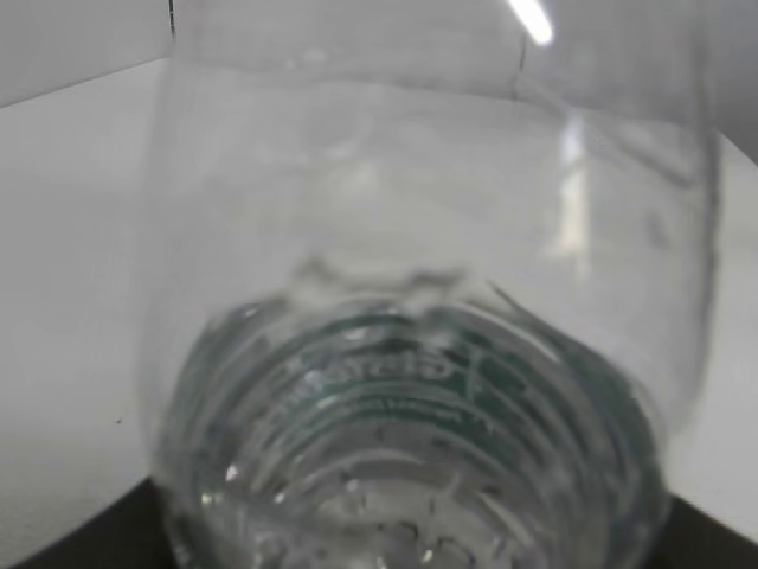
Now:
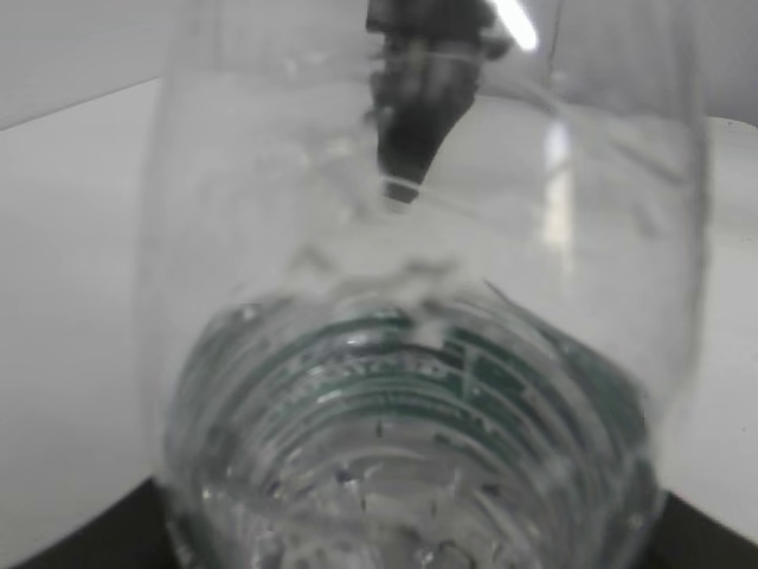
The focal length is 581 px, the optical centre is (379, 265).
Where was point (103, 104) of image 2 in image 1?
[69, 95]
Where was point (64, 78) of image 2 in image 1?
[28, 67]
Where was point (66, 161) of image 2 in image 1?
[30, 152]
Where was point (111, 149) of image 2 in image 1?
[77, 141]
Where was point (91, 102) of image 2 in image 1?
[57, 92]
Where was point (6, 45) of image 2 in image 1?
out of view
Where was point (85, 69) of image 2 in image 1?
[51, 58]
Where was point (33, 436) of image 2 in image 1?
out of view
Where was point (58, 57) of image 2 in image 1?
[22, 45]
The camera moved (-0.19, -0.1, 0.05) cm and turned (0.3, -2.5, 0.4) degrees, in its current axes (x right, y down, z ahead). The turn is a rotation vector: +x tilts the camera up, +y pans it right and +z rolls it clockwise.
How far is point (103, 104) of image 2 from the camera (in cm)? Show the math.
Match in image 1: (69, 95)
Lens distortion: small
Without the rotation = (69, 95) rotated by (-0.3, 2.5, -0.4) degrees = (100, 104)
Parallax in x = 100 - 103 = -3 px, too small to triangulate
Depth: about 50.0 cm
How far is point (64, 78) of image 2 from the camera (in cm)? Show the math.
Match in image 1: (28, 67)
Lens distortion: small
Without the rotation = (28, 67) rotated by (-0.3, 2.5, -0.4) degrees = (61, 78)
Parallax in x = 61 - 64 = -3 px, too small to triangulate
Depth: about 48.1 cm
